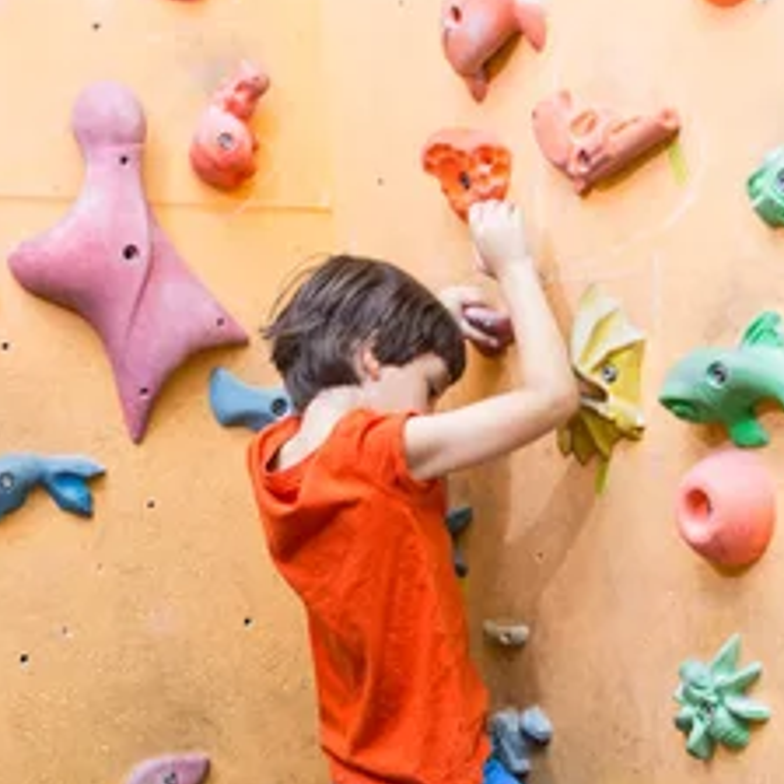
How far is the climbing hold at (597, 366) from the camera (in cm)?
173.1
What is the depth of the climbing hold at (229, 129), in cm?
208.4
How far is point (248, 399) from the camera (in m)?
2.125
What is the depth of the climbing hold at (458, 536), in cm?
208.0
